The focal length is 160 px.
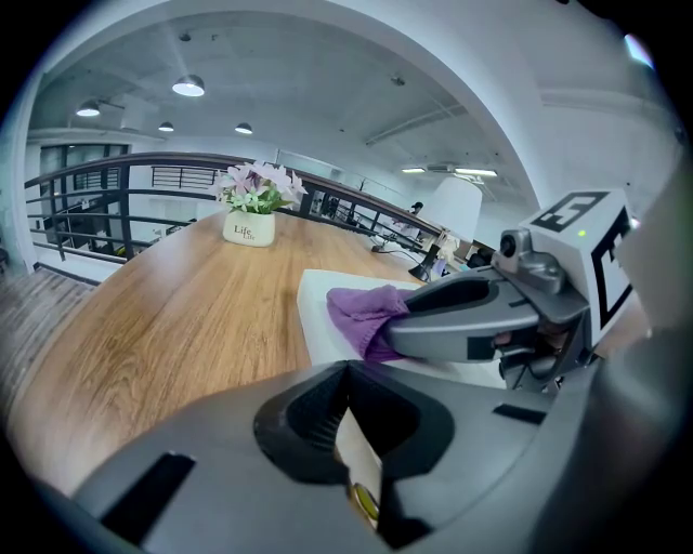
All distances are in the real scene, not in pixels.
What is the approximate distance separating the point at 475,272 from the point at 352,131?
6.22m

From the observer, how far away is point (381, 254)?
69.6 centimetres

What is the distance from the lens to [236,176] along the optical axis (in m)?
0.27

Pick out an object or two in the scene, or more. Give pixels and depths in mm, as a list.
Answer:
- board (318, 292): 186 mm
- cloth (362, 308): 125 mm

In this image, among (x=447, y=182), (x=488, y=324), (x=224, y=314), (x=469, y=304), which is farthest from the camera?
(x=447, y=182)

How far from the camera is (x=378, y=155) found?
16.201 ft

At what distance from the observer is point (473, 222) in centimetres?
44.4

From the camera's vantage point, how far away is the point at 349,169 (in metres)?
4.99

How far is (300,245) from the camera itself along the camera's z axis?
474 mm

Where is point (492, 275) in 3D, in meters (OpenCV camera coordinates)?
(0.125, -0.003, 0.113)

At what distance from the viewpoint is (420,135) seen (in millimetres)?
3264

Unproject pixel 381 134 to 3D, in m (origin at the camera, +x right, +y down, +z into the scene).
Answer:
(1.055, -4.242, 3.825)

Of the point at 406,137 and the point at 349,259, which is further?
the point at 406,137

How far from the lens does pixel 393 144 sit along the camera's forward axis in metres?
4.22

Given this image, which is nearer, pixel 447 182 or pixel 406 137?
pixel 447 182

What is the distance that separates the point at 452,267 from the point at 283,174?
5.619 ft

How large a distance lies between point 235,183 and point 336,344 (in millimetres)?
357

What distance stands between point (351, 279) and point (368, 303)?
118 millimetres
